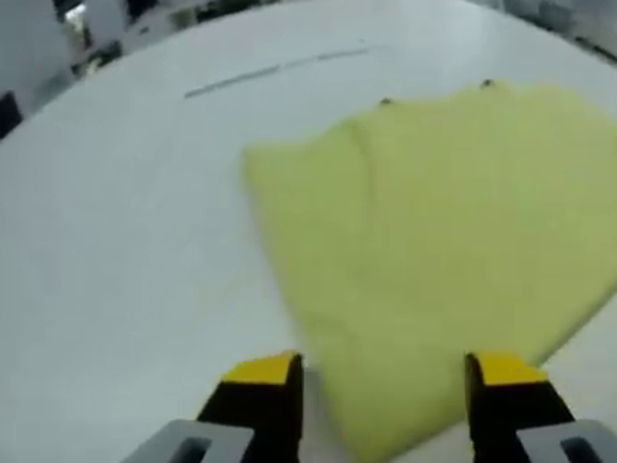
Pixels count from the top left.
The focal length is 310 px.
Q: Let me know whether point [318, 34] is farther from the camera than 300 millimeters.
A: yes
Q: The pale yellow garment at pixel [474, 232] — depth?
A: 151 millimeters
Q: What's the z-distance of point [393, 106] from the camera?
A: 246 millimeters
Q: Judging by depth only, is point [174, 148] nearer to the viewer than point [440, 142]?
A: no
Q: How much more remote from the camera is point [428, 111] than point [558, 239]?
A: 98 millimeters
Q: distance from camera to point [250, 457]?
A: 59 millimeters
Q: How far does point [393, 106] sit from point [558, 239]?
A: 172 millimeters
